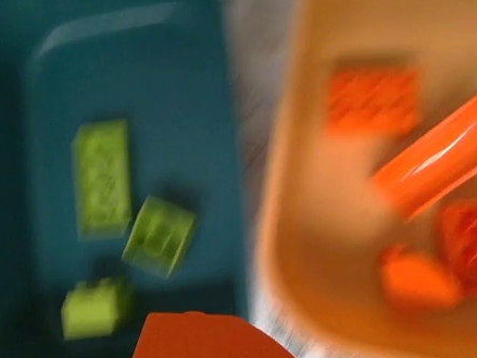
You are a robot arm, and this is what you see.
Horizontal direction for moving the light green lego at pixel (100, 146) to the orange tub at pixel (472, 35)? (left/right)
=> Right.
In terms of width, is the light green lego at pixel (100, 146) smaller than 6.7 centimetres?
=> Yes.
As the frame is displayed, does the orange tub at pixel (472, 35) sit down or up from the light green lego at pixel (100, 146)?
=> Up.
